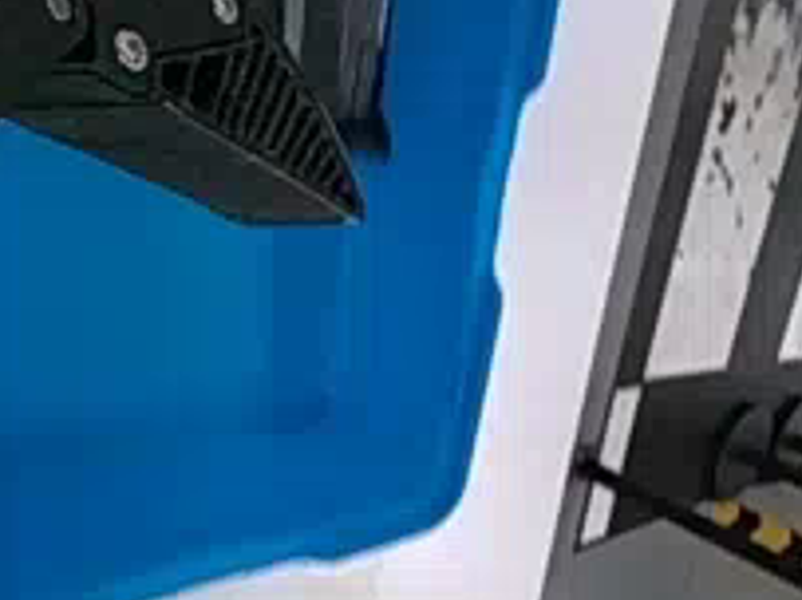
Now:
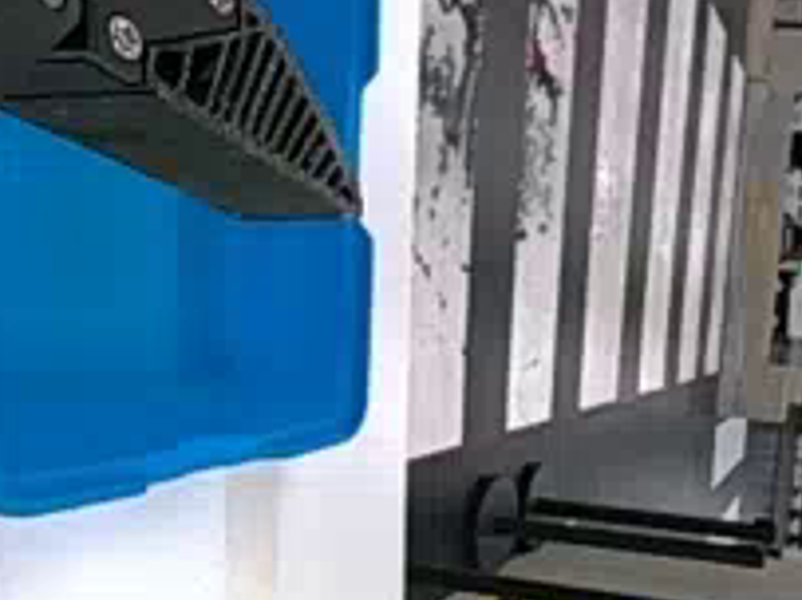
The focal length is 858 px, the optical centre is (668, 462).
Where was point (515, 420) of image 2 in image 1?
[790, 350]
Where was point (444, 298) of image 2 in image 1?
[742, 215]
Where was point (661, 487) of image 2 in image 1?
out of view
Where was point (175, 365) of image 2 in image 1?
[258, 410]
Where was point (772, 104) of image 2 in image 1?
out of view
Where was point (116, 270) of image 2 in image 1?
[185, 312]
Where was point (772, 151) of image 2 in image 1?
out of view
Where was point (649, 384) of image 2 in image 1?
out of view
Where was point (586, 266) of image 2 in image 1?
out of view
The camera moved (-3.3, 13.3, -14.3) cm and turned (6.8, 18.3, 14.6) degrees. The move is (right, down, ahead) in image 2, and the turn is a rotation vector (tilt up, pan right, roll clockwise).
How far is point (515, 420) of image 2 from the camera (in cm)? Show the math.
In image 1: (790, 350)
Lens distortion: small
With the camera's turn undone = (790, 350) rotated by (-6.8, -18.3, -14.6) degrees = (497, 460)
Disparity in y = 460 - 420 = 40 px
Pixels from centre = 460 - 462 = -2 px
Depth = (focal length · move down - pixels from centre · move ahead) / disparity = (858 · 13.3 - (-2) · (-14.3)) / 40 = (11411.4 - 28.6) / 40 = 11382.8 / 40 = 284.6 cm
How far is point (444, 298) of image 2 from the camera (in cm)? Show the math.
In image 1: (742, 215)
Lens distortion: small
With the camera's turn undone = (742, 215) rotated by (-6.8, -18.3, -14.6) degrees = (415, 340)
Disparity in y = 340 - 298 = 42 px
Pixels from centre = 340 - 462 = -122 px
Depth = (focal length · move down - pixels from centre · move ahead) / disparity = (858 · 13.3 - (-122) · (-14.3)) / 42 = (11411.4 - 1744.6) / 42 = 9666.8 / 42 = 230.2 cm
